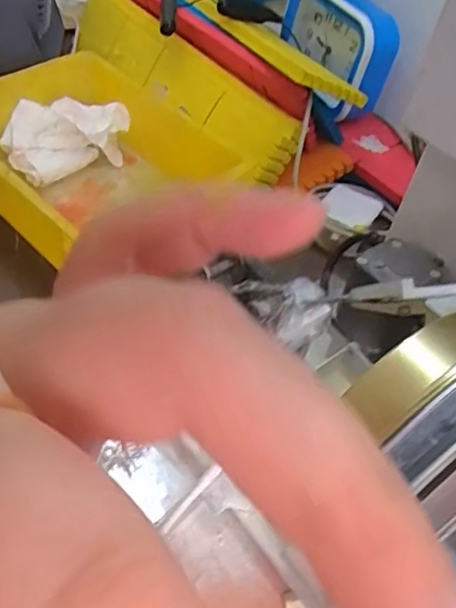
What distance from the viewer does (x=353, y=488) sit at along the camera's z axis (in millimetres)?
62

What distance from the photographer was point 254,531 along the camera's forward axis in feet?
1.13

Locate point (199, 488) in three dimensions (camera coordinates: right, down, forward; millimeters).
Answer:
(-17, 108, 346)

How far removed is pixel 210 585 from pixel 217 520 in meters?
0.04

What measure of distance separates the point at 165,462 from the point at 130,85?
433mm

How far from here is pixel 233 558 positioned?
13.71 inches

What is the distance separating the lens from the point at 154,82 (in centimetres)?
64.4

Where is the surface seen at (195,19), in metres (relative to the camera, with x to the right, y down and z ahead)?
(-0.033, -0.281, 0.587)

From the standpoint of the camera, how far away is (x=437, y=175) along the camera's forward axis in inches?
14.34

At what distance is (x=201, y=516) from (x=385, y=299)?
0.596 feet

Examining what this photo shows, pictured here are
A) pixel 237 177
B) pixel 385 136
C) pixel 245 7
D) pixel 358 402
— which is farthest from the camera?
pixel 385 136

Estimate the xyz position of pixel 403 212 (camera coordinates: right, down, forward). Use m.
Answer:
(0.111, -0.058, 0.391)

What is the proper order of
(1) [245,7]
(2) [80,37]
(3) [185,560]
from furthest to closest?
1. (2) [80,37]
2. (1) [245,7]
3. (3) [185,560]

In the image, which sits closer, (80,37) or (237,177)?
(237,177)

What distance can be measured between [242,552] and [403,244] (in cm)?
21.3

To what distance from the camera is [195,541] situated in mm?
352

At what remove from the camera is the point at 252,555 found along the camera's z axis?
13.72 inches

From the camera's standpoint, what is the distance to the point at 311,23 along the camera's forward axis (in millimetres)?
650

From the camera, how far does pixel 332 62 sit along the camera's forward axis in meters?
0.64

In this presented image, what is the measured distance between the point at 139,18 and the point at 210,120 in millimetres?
166

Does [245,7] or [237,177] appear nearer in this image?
[237,177]

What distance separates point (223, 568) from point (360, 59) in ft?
1.53
